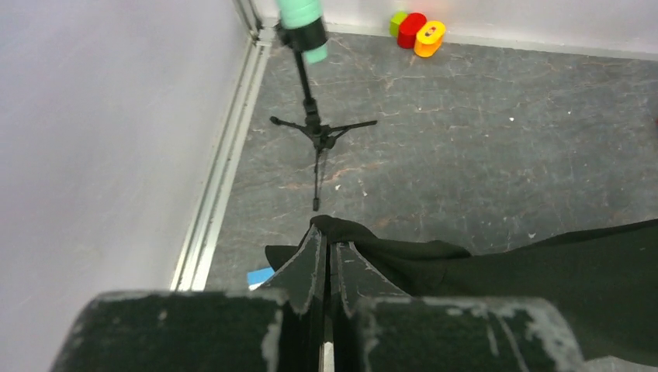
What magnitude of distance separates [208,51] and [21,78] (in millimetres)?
320

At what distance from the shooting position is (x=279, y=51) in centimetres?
66.1

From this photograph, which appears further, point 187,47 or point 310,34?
point 187,47

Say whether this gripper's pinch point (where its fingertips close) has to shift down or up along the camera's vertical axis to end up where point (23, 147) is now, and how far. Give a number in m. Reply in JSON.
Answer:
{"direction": "up", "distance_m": 0.056}

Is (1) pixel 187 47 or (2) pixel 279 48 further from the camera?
(2) pixel 279 48

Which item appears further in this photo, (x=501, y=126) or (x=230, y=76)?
(x=230, y=76)

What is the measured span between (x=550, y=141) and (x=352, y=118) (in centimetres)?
33.7

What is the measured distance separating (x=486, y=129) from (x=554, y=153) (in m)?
0.12

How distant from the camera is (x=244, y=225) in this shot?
563mm

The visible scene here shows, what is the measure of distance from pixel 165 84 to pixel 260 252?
0.29 meters

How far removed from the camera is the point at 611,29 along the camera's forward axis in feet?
1.89

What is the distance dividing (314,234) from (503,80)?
23.89 inches

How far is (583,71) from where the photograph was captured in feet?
1.94

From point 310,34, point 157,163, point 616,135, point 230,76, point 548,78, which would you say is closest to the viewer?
point 310,34

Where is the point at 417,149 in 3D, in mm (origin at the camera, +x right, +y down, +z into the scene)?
(143, -65, 575)

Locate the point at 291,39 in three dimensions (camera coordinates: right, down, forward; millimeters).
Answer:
(-34, -117, 265)

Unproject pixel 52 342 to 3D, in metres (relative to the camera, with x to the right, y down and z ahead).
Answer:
(-0.319, 0.176, 0.375)

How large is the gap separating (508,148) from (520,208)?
0.10 m

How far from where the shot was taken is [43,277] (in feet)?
1.15

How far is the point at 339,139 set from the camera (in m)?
0.59

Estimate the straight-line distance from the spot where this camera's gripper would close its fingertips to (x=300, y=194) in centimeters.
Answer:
42.5

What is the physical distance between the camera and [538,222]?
20.53 inches

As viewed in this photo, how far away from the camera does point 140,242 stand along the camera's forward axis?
0.49 meters

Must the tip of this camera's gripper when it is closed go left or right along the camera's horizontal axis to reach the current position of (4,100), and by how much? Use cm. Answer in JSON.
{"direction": "left", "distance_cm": 28.9}

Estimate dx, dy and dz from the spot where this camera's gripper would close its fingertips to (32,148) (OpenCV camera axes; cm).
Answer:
(-29.1, -5.6, 17.3)

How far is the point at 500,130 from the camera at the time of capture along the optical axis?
0.57 metres

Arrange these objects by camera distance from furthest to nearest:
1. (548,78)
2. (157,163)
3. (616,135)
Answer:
(548,78)
(616,135)
(157,163)
